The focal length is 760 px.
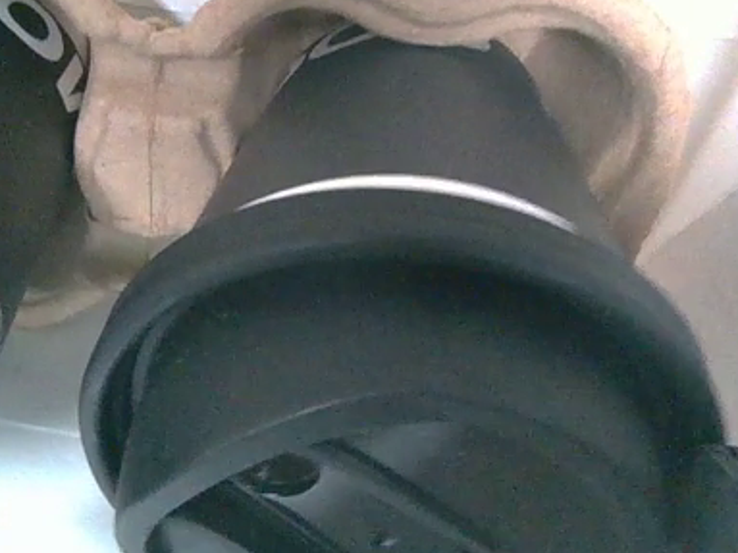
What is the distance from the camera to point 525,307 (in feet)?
0.30

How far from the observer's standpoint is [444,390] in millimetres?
82

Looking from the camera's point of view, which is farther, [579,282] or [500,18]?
[500,18]

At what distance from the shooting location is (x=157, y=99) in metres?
0.17

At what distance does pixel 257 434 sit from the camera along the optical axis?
0.08 meters

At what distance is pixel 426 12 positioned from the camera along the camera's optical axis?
0.503 ft

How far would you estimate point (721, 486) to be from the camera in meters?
0.09

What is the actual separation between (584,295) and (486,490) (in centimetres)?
2.7

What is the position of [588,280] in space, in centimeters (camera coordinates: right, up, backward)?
(2.6, 0.0, -9.1)

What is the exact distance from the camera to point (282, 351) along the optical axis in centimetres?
8.8

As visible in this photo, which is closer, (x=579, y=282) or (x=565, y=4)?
(x=579, y=282)

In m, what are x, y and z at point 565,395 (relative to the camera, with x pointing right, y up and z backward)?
(0.022, -0.013, -0.088)

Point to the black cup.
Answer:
(417,135)

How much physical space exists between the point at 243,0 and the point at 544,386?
0.346ft

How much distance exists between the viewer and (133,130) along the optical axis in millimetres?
167

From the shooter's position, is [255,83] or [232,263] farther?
[255,83]
